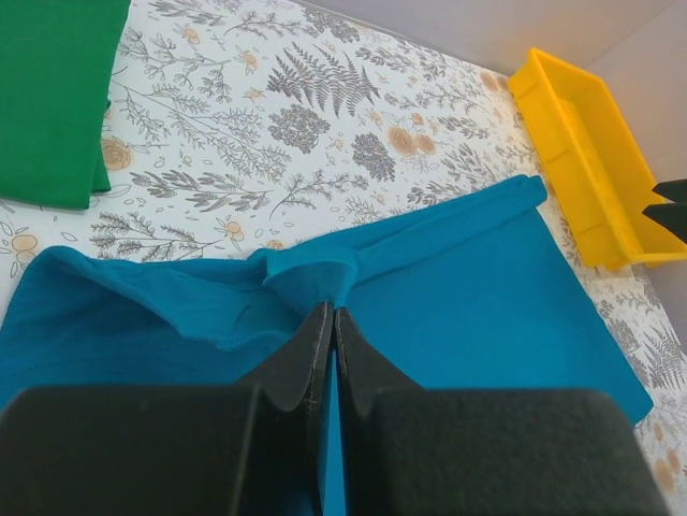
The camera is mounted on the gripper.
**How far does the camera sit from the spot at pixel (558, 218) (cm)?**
roughly 63.1 centimetres

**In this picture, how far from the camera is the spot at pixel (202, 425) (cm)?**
roughly 3.1 centimetres

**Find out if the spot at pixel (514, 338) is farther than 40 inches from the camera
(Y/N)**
N

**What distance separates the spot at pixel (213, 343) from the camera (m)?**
roughly 0.277 metres

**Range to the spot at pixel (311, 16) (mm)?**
roughly 501 millimetres

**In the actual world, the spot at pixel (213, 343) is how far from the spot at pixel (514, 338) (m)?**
roughly 0.340 metres

